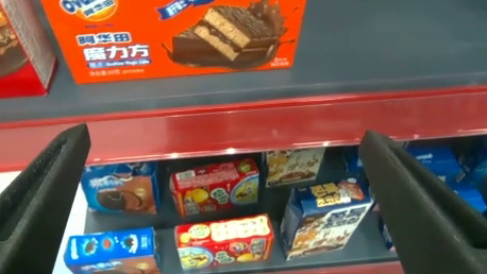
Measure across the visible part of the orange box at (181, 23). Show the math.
Real span ≈ 17.8 cm
Edge pixels: (50, 23), (300, 23)
Apparent span = 300 − 50 = 250 px
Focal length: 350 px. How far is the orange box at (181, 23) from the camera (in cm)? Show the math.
Depth = focal length × real span / apparent span = 350 × 17.8 / 250 = 24.9 cm
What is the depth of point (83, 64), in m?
0.273
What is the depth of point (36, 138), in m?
0.275
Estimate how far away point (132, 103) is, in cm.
27.1
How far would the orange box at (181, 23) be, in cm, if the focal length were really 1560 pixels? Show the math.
Depth = focal length × real span / apparent span = 1560 × 17.8 / 250 = 111.1 cm
